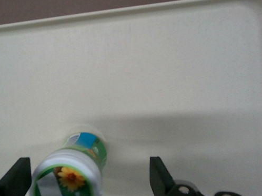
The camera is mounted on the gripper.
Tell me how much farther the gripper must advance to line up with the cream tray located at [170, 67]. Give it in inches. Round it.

3 inches

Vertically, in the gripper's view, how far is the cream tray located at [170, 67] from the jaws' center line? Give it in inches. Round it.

3 inches up

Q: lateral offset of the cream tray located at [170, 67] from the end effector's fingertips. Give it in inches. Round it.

3 inches right

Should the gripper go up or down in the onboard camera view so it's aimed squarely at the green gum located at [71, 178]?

down

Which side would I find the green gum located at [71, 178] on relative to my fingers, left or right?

left

